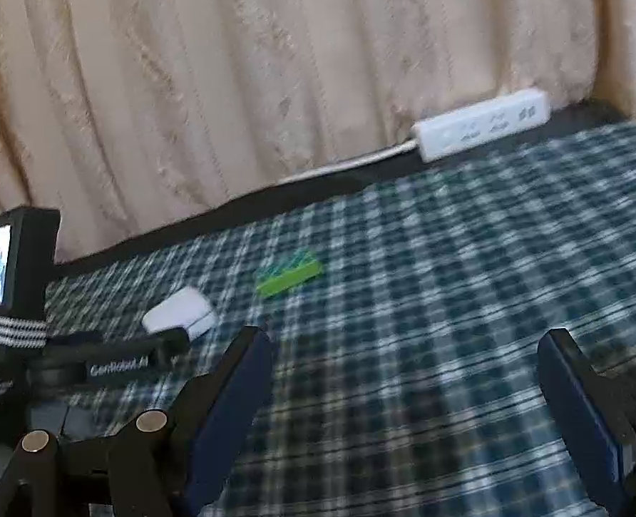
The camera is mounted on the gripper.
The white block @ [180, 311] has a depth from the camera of 377 mm.
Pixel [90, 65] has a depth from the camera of 495 mm.
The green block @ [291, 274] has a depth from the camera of 398 mm.
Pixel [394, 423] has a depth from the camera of 244 mm.
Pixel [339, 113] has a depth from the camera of 542 mm.
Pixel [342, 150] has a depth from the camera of 573 mm.
